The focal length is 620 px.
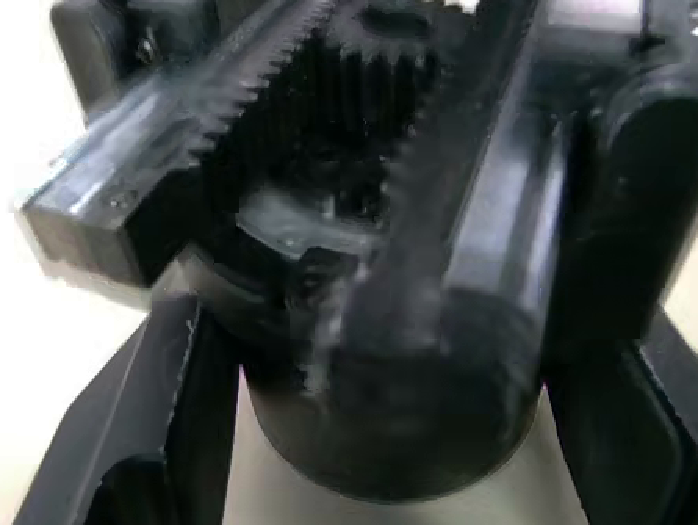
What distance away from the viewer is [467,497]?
0.294ft

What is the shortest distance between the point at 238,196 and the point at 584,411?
0.157 feet

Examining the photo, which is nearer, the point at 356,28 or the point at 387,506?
the point at 356,28

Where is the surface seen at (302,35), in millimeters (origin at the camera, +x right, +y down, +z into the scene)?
(-5, -23, 62)

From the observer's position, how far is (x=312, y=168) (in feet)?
0.22

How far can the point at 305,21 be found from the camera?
64 millimetres

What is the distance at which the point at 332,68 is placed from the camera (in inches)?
2.60

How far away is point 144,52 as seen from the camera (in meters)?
0.06

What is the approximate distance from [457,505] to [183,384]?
1.85 inches

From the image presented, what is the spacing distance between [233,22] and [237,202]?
0.02 meters

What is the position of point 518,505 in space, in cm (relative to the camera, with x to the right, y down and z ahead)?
(2.4, 3.4, 8.9)

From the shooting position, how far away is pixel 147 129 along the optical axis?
53mm

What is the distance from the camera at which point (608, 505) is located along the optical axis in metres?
0.07

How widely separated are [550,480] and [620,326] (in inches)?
1.45

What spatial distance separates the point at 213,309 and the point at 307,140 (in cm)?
2.2

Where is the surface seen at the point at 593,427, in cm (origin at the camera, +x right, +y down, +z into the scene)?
(2.9, 1.9, 7.3)

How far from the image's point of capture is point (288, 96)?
0.202 ft

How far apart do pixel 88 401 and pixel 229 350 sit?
0.060 feet

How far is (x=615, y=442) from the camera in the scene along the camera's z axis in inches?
2.70

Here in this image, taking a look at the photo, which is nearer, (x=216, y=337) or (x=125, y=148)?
(x=125, y=148)

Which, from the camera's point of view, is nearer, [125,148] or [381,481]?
[125,148]
